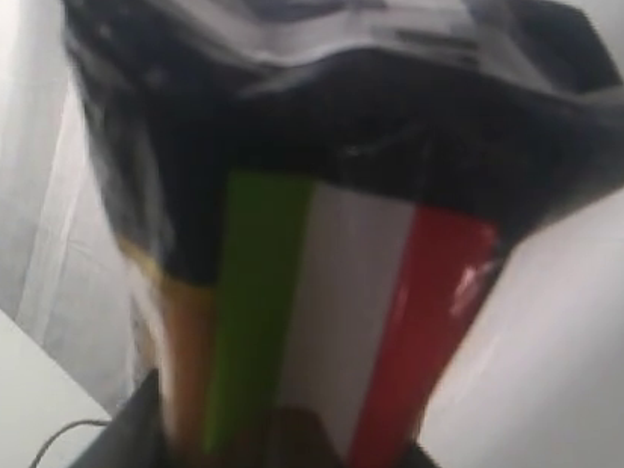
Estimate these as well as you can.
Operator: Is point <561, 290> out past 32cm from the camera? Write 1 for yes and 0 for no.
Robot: 1
